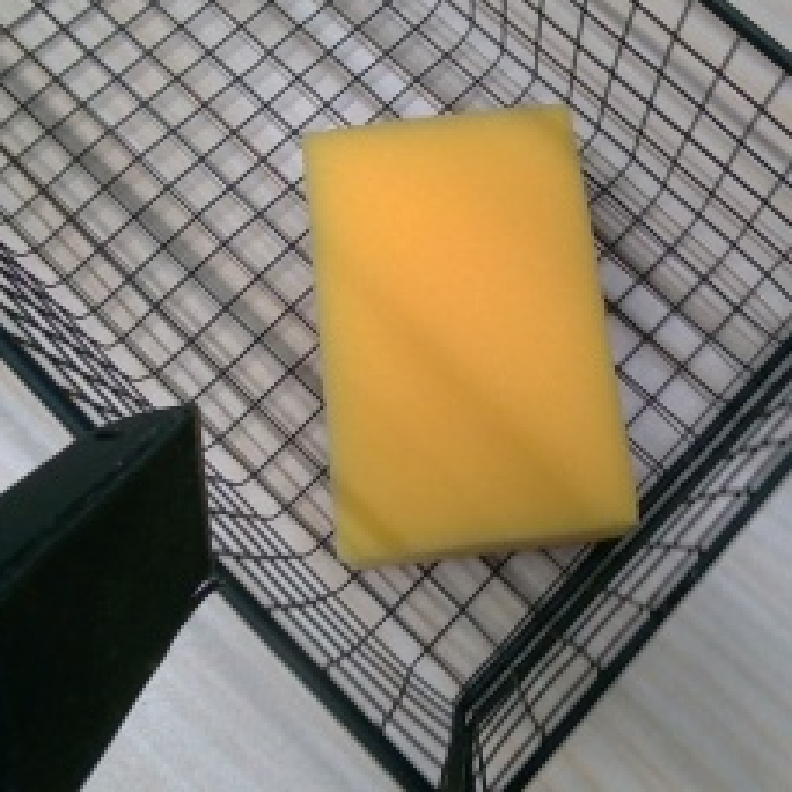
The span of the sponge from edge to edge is 68 mm.
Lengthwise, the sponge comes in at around 109 mm.
